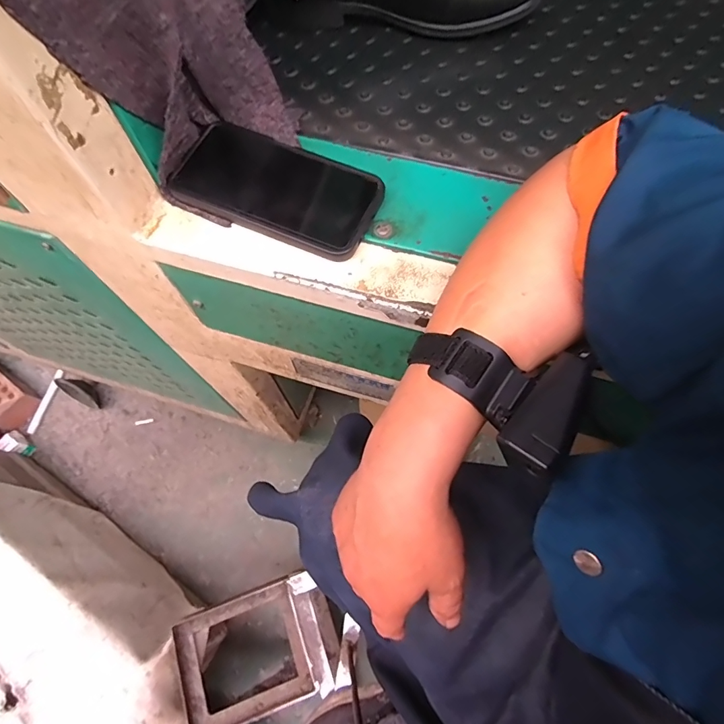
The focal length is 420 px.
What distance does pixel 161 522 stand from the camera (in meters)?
1.09

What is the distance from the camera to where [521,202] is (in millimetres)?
251

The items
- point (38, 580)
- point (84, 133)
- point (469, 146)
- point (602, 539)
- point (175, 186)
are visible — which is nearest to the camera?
point (602, 539)

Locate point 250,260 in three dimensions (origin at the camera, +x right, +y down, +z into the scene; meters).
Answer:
(-0.088, -0.080, 0.332)

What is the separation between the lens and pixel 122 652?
0.70 metres

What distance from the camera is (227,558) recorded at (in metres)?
1.05

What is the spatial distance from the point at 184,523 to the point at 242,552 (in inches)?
6.86

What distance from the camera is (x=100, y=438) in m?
1.19

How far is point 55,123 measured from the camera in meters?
0.25

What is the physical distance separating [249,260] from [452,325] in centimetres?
17.5

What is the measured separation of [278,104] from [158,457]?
1.04 metres

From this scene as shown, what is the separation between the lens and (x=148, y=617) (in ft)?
2.61

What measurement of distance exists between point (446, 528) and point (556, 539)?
0.06 m

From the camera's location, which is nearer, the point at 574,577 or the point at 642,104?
the point at 574,577

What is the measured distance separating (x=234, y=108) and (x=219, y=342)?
0.25 meters

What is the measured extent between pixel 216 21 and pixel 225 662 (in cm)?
114.8

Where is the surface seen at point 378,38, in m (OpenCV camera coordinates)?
(0.018, -0.360, 0.461)

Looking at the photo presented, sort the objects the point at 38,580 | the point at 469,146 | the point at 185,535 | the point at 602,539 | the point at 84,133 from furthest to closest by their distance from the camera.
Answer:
the point at 185,535
the point at 38,580
the point at 469,146
the point at 84,133
the point at 602,539

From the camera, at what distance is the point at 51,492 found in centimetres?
103.2

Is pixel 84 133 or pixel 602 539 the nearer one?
pixel 602 539

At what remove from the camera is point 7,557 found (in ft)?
2.49

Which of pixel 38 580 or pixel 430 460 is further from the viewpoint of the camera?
pixel 38 580

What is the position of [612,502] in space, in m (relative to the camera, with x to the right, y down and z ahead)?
(0.132, 0.074, 0.220)
